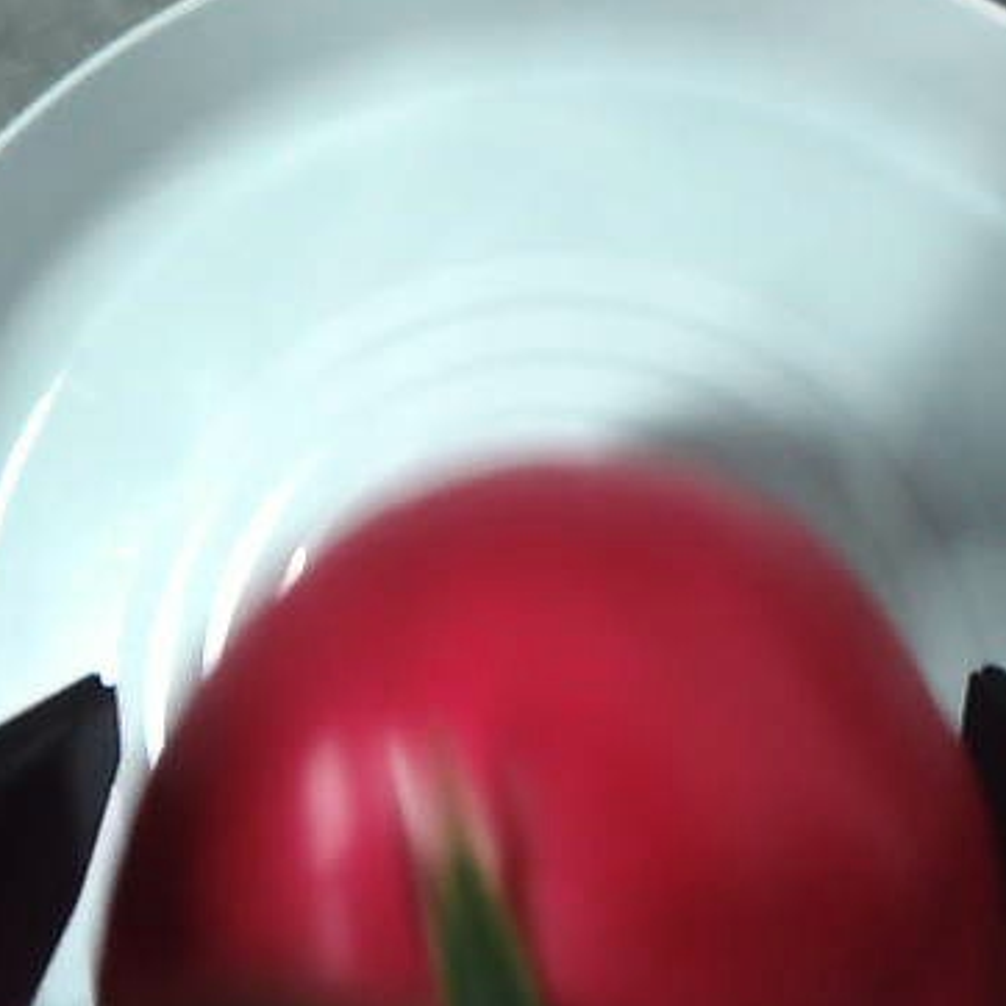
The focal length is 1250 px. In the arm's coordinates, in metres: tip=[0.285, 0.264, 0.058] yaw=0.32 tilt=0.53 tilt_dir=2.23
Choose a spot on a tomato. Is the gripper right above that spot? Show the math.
Tomato: at (573, 776)
Where the gripper would land: (548, 711)
Error right in the image ≈ 0.009 m
Error up in the image ≈ 0.000 m
Image right, in the arm's axes = (cos(yaw), sin(yaw)) = (cos(0.32), sin(0.32)) = (0.949, 0.315)
Image up, in the arm's axes = (-sin(yaw), cos(yaw)) = (-0.315, 0.949)
Move = error right * image right + error up * image up = 0.009 * (0.949, 0.315) + 0.000 * (-0.315, 0.949) = (0.009, 0.003) m
New position = tip + move = (0.285, 0.264) + (0.009, 0.003) = (0.294, 0.267) m
Length of the move = sqrt(0.009^2 + 0.003^2) = 0.009 m
Lined up (within 0.02 m)? 0.009 < 0.02, so yes
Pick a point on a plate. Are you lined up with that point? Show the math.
Plate: at (546, 162)
Where the gripper would land: (548, 711)
Error right in the image ≈ -0.005 m
Error up in the image ≈ 0.063 m
Image right, in the arm's axes = (cos(yaw), sin(yaw)) = (cos(0.32), sin(0.32)) = (0.949, 0.315)
Image up, in the arm's axes = (-sin(yaw), cos(yaw)) = (-0.315, 0.949)
Move = error right * image right + error up * image up = -0.005 * (0.949, 0.315) + 0.063 * (-0.315, 0.949) = (-0.025, 0.058) m
New position = tip + move = (0.285, 0.264) + (-0.025, 0.058) = (0.260, 0.322) m
Length of the move = sqrt((-0.025)^2 + 0.058^2) = 0.063 m
Lined up (within 0.02 m)? 0.063 >= 0.02, so no
